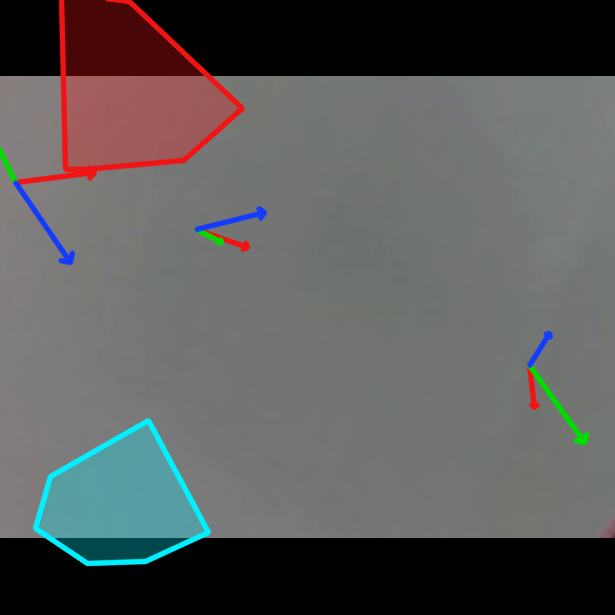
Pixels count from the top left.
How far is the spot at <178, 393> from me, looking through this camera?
About 39.1 cm
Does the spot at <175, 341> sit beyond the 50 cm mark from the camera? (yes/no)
No
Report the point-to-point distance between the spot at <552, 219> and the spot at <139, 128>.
About 21.8 cm
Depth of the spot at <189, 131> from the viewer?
About 39.9 cm
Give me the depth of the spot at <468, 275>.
About 44.8 cm
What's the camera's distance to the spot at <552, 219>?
About 46.9 cm
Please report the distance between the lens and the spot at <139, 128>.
About 39.2 cm
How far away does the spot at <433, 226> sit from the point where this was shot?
About 44.2 cm
